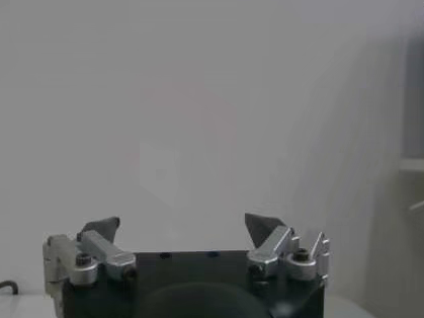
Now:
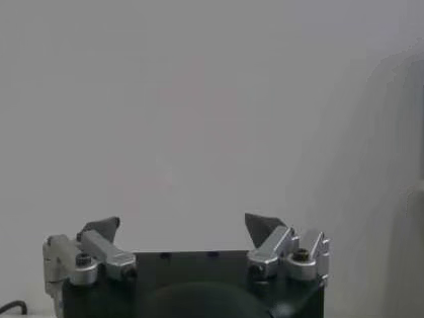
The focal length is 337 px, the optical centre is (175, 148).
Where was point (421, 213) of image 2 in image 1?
[401, 191]
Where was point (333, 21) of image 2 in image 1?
[317, 3]
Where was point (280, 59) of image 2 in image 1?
[265, 41]
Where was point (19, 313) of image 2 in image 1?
[10, 293]
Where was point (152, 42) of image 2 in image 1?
[137, 23]
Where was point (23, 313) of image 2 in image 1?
[14, 293]
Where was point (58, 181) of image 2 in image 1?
[45, 163]
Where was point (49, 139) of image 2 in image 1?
[35, 121]
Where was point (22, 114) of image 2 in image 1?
[8, 97]
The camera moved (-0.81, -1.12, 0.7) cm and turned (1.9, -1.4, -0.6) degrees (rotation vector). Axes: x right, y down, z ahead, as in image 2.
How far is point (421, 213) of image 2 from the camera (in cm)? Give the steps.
Match in image 1: (401, 191)
Lens distortion: small
With the camera's turn undone = (401, 191) rotated by (-1.9, 1.4, 0.6) degrees = (414, 206)
Shift in x = 414 - 421 = -7 px, too small to triangulate
Estimated depth ≈ 54.5 cm
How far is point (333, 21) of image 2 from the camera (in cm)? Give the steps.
Match in image 1: (317, 3)
Lens distortion: small
With the camera's turn undone = (317, 3) rotated by (-1.9, 1.4, 0.6) degrees = (326, 16)
Shift in x = 326 - 333 = -7 px, too small to triangulate
Estimated depth ≈ 52.9 cm
